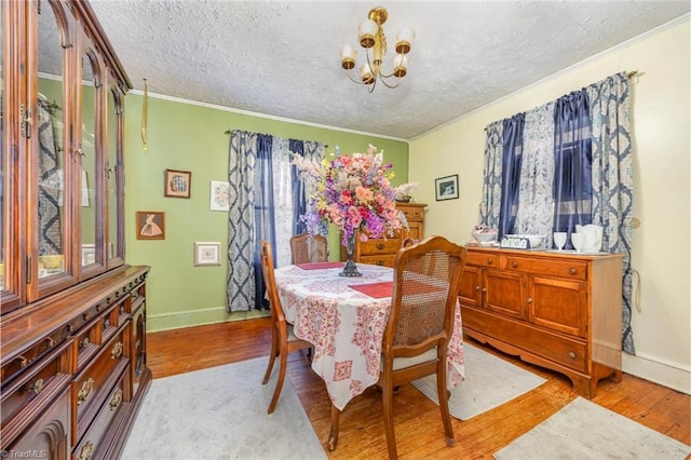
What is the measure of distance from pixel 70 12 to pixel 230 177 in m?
2.15

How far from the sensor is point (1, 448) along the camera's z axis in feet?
2.05

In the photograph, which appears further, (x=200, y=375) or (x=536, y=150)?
(x=536, y=150)

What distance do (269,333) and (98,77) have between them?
2545 mm

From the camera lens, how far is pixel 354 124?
12.7 feet

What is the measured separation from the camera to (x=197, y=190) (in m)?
3.25

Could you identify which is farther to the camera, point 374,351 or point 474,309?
point 474,309

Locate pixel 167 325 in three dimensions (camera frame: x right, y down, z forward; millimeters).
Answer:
(-2000, 1076, 3092)

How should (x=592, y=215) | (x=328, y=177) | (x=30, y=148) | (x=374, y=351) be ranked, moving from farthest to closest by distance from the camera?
1. (x=592, y=215)
2. (x=328, y=177)
3. (x=374, y=351)
4. (x=30, y=148)

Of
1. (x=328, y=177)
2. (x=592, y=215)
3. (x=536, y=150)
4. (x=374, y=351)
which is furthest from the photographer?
(x=536, y=150)

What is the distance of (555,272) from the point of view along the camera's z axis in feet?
6.80

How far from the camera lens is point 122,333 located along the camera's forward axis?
59.4 inches

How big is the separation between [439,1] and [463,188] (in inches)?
88.0

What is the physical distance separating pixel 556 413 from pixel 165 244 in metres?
3.76

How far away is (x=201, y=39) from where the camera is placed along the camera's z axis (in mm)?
2123

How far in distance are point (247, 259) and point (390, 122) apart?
2630 millimetres

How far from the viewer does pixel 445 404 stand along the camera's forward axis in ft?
4.72

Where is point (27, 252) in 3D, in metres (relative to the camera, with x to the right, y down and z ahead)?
(-1.04, 0.07, 0.89)

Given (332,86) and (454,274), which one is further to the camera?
(332,86)

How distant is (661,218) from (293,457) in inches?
115

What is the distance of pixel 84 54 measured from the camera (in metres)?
1.35

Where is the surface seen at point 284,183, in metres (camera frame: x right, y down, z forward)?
(-0.81, -0.62, 3.63)

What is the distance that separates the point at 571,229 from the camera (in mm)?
2400
